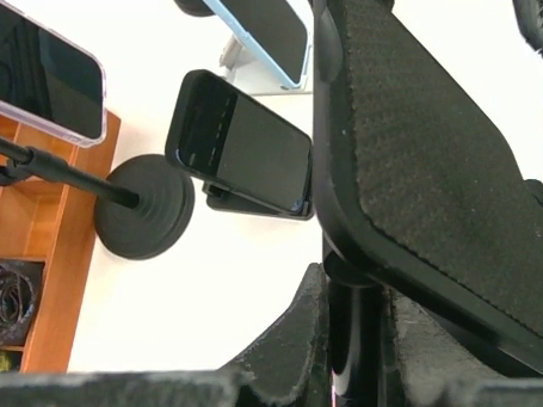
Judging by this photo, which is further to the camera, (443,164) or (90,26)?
(90,26)

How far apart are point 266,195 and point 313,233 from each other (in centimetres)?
6.9

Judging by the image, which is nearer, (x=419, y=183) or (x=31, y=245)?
(x=419, y=183)

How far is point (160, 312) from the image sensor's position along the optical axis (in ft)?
1.70

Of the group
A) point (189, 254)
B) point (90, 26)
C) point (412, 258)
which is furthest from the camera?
point (90, 26)

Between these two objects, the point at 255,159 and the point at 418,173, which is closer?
the point at 418,173

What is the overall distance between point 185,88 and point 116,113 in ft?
0.93

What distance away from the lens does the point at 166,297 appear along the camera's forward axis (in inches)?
20.54

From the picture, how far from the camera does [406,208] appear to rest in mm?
65

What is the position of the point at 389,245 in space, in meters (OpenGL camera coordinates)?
(0.014, -0.005, -0.059)

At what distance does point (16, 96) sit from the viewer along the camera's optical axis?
13.47 inches

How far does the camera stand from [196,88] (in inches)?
14.65

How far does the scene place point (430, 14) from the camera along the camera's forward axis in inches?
19.56

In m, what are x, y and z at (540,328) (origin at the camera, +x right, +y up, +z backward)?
(0.042, -0.020, -0.075)

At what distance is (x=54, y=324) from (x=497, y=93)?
468 mm

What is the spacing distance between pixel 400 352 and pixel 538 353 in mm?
22

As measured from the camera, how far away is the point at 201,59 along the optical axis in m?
0.60

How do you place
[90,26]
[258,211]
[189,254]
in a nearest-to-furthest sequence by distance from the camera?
[258,211], [189,254], [90,26]

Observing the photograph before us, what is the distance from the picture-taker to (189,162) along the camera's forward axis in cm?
37.0

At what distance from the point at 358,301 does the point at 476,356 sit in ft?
0.11

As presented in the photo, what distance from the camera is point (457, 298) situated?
64 mm

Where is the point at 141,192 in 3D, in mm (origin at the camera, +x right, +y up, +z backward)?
(-128, 11, -555)

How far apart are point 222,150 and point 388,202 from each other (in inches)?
13.24
